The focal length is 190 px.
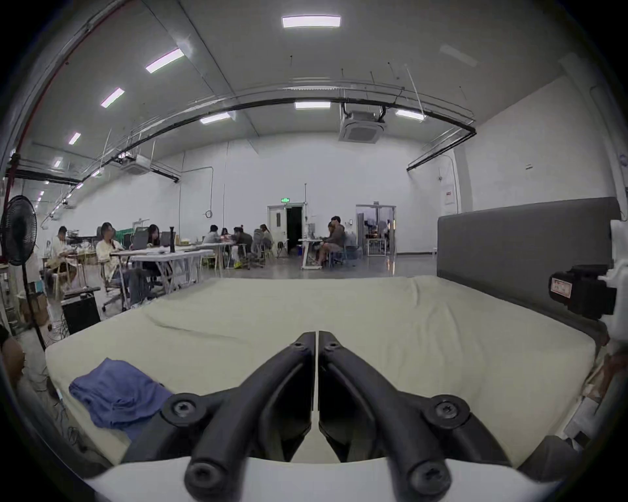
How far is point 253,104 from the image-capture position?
9.828 feet

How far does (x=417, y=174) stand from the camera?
7.005 metres

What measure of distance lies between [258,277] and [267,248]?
1.938m

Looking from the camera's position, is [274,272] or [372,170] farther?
[372,170]

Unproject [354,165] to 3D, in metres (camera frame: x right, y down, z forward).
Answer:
(1.625, -3.544, 7.023)

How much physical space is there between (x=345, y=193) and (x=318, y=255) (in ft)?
11.309

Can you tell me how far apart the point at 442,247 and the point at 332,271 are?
3263 millimetres

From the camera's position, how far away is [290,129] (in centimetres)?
661.1

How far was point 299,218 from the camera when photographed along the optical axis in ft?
24.075

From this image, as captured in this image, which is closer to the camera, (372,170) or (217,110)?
(217,110)

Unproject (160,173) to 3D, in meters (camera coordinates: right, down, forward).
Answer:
(-6.475, -3.295, 5.594)

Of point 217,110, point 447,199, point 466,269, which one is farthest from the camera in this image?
point 447,199

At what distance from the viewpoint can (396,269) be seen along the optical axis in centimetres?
448.9

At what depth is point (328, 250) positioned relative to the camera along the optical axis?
4442 mm

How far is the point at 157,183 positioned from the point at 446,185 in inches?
547.53

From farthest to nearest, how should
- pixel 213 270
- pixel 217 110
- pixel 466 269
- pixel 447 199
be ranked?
pixel 447 199 > pixel 213 270 > pixel 217 110 > pixel 466 269

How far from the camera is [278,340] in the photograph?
561 millimetres

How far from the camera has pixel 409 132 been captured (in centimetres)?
628.9

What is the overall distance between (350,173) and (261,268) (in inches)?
200.07

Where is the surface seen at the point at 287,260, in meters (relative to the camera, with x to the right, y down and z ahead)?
(-0.926, 0.308, 6.392)

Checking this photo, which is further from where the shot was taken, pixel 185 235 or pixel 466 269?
pixel 185 235

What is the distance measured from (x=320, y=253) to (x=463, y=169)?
23.458 feet

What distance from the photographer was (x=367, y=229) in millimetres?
7402
